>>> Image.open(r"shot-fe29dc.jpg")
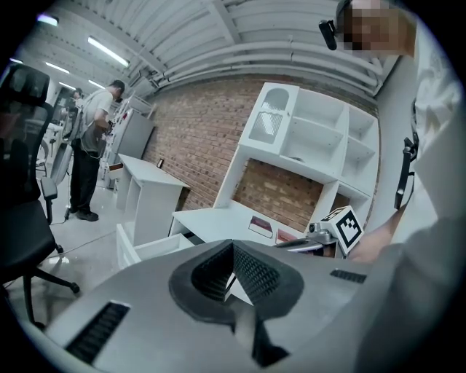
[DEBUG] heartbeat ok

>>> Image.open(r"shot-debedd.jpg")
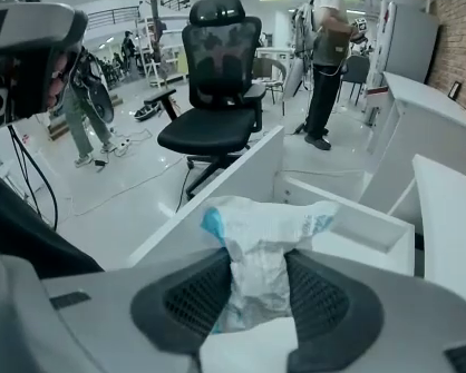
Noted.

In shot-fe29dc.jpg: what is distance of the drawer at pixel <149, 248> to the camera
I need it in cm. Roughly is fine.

around 36 centimeters

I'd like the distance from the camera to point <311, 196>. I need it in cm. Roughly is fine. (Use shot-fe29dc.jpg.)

around 82 centimeters

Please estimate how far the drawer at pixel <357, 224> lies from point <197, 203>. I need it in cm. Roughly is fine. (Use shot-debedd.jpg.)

around 30 centimeters

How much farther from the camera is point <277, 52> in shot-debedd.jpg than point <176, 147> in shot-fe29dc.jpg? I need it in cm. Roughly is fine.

44 centimeters

